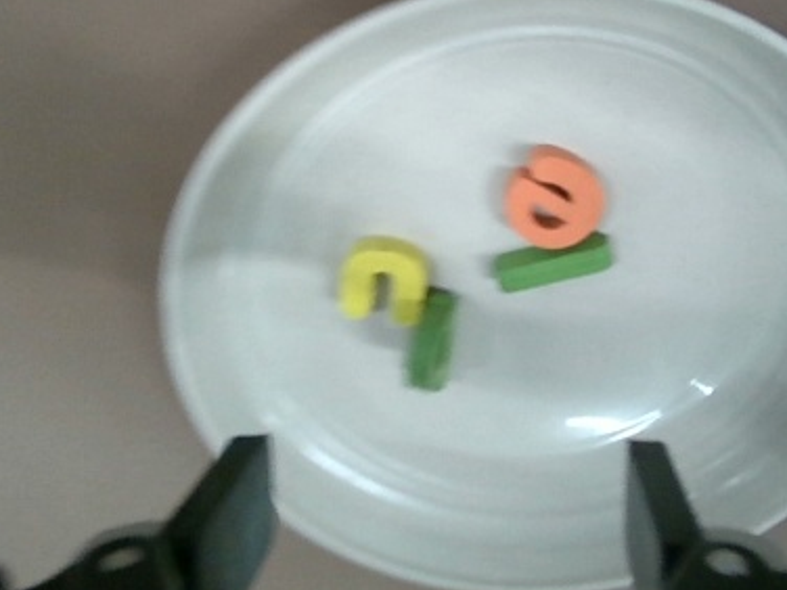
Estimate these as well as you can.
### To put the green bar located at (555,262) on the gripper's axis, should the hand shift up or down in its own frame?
To aim directly at the green bar located at (555,262), the end effector must shift, in its own frame, up.

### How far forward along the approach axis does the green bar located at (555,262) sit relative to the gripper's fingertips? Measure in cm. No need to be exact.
It's 6 centimetres.

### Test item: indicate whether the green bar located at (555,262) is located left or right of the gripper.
Should be right.

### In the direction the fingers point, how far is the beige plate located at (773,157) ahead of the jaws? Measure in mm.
Still 55 millimetres.

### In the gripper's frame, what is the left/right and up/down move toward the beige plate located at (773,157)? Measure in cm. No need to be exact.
Move the gripper 8 centimetres right and 6 centimetres up.

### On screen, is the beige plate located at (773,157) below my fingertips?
No.

